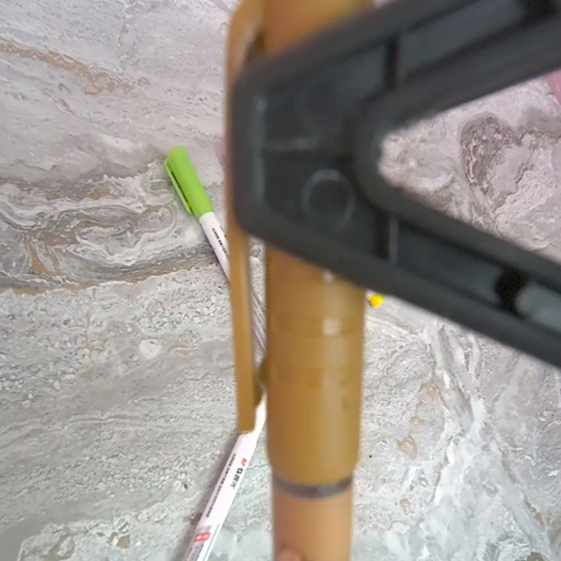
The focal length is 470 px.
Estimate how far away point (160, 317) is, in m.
0.245
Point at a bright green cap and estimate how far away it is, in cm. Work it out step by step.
Pixel: (181, 172)
Opposite edges: (171, 151), (202, 215)
Span in pixels = sqrt((202 - 171)**2 + (215 - 151)**2) = 71 px
Real span ~ 4.0 cm
Distance from the camera = focal length * real span / span in pixels = 470 * 4.0 / 71 = 26.5 cm
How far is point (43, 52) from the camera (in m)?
0.260
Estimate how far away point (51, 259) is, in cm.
22.9
